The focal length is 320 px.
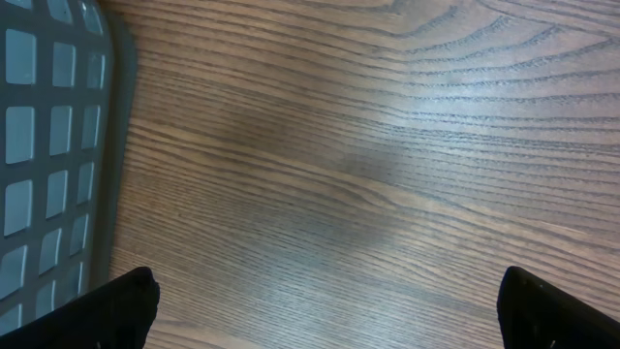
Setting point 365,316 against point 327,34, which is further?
point 365,316

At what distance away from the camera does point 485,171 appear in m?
0.212

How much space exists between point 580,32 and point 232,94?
0.226m

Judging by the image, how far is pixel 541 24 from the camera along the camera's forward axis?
0.192 meters

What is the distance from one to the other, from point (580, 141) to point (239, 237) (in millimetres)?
246

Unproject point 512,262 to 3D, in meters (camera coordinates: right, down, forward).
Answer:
(0.144, 0.062, 0.222)

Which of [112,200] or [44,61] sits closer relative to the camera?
[44,61]

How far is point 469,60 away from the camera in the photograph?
0.659 ft

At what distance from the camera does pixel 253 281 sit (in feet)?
0.833

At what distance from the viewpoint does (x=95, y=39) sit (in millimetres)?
176

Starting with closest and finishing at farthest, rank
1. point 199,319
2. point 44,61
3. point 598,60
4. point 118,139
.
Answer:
point 44,61 → point 598,60 → point 118,139 → point 199,319

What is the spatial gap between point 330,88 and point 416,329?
0.193 metres

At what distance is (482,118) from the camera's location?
207 millimetres

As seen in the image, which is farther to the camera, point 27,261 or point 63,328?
point 27,261

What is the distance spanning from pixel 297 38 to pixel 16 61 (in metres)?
0.148

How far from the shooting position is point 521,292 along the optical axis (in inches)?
3.24

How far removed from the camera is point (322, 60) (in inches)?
8.41

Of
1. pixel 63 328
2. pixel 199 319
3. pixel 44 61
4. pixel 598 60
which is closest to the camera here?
pixel 63 328

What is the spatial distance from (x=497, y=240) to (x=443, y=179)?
0.059 m

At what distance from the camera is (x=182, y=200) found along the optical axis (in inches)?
9.78

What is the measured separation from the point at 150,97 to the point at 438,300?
26.5 centimetres

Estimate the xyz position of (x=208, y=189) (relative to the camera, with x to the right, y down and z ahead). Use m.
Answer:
(-0.079, 0.011, 0.244)

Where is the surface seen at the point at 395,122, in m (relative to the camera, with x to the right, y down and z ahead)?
(0.058, -0.036, 0.215)
